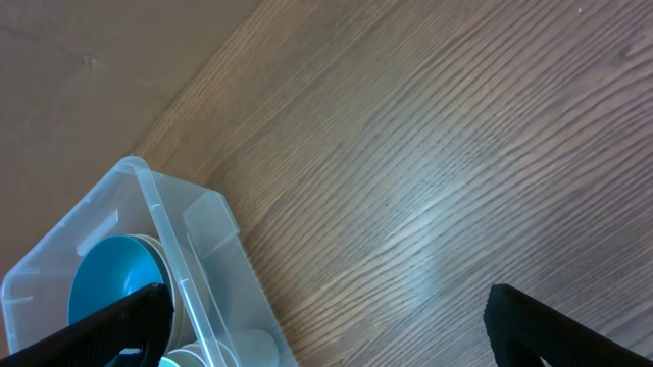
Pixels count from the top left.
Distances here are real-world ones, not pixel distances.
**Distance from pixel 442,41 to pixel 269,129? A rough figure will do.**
23 cm.

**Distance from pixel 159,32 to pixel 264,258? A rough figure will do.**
33 cm.

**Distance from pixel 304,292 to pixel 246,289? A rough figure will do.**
8 cm.

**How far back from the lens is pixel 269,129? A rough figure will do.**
44 cm.

